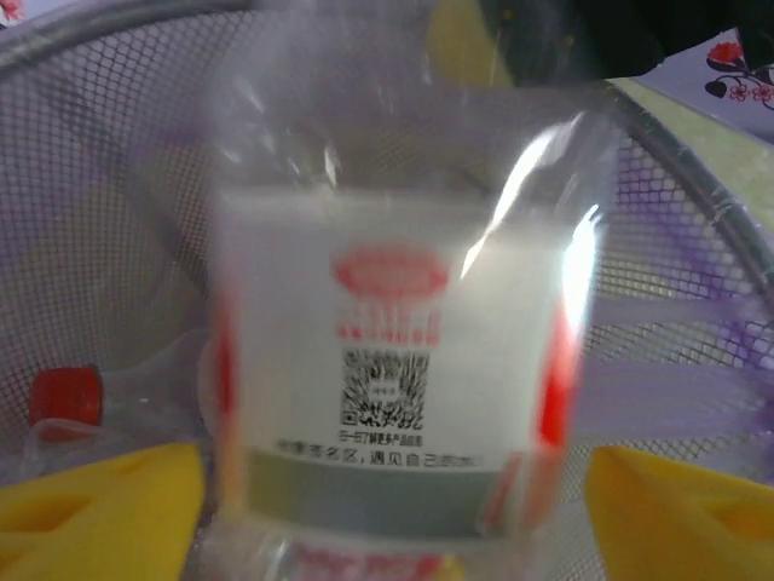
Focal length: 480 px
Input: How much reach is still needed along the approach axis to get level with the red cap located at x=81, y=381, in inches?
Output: 2.9
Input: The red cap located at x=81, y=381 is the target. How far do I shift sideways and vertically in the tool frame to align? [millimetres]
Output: 124 to the left, 50 down
